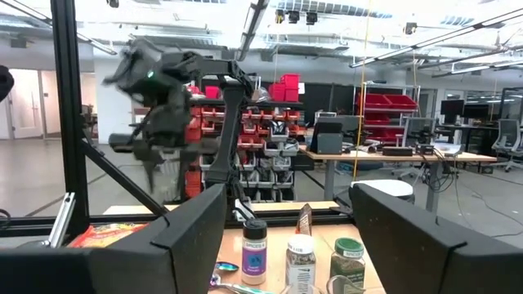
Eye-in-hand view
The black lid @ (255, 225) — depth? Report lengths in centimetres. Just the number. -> 47.9
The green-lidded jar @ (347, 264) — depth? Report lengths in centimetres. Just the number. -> 41.4
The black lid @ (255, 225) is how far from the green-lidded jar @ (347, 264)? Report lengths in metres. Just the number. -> 0.166
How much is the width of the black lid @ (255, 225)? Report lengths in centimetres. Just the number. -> 4.2
